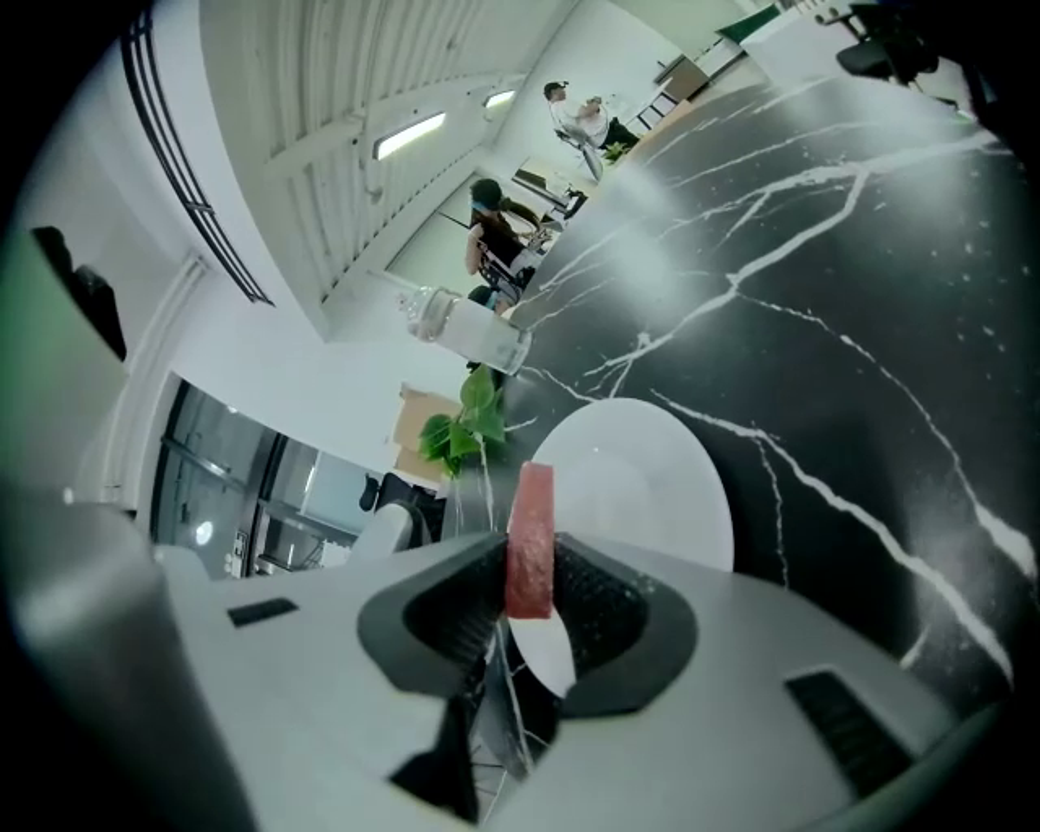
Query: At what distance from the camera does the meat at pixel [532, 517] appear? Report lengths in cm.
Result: 10.3 cm
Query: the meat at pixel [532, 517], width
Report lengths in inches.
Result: 0.8 in
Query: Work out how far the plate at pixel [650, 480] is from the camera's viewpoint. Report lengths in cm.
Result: 9.8 cm
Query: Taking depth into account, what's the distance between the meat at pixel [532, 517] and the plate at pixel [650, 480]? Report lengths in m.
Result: 0.054 m
